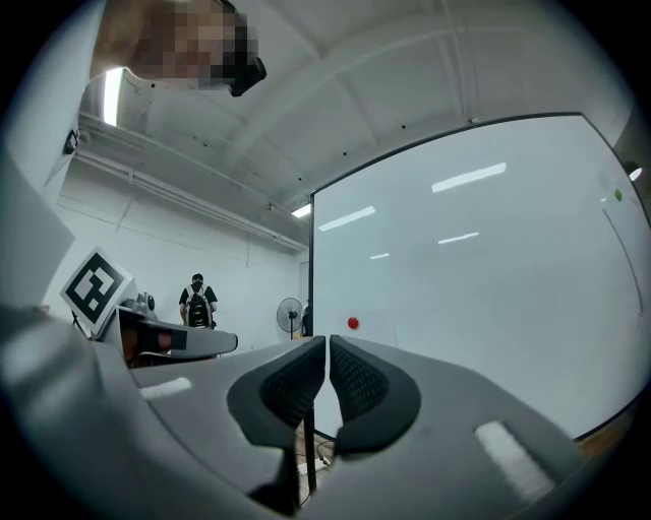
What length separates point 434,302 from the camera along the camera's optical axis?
268mm

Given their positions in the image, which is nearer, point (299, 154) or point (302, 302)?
point (299, 154)

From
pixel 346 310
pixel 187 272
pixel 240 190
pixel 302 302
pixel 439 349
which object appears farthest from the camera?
pixel 302 302

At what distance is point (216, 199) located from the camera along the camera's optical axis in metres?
2.347

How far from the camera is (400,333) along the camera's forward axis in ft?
0.966

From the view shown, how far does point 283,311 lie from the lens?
3.237 meters

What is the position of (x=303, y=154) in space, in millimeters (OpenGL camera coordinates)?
(-399, 1851, -2437)

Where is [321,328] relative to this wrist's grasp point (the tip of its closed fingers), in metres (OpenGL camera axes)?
(-0.005, -0.151, -0.316)

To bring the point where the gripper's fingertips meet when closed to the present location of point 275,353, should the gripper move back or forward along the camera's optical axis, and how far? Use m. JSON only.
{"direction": "back", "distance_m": 0.030}

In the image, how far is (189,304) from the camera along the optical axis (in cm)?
134.3

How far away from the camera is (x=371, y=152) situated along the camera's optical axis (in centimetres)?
238.8

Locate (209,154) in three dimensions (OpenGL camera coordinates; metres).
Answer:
(-2.082, 1.845, -2.041)

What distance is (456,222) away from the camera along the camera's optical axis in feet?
0.882

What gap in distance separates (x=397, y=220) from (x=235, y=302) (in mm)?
3092

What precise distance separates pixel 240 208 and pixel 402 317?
322.9 centimetres

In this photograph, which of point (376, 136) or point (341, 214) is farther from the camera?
point (376, 136)

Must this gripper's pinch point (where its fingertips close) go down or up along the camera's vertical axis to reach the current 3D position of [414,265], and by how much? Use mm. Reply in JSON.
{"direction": "up", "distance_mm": 37}

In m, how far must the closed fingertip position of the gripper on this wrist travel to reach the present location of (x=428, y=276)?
0.286

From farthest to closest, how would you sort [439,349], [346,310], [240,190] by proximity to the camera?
[240,190]
[346,310]
[439,349]

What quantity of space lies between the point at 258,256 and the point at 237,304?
1.090 metres

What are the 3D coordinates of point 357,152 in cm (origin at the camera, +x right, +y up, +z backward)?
(56.5, 189.0, -241.4)

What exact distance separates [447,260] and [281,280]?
3.491m

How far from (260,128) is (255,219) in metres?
1.698

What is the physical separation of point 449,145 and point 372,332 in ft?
1.746

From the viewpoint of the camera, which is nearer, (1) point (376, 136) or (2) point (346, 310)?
(2) point (346, 310)

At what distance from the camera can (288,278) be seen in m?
3.636

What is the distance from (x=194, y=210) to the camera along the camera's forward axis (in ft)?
7.227
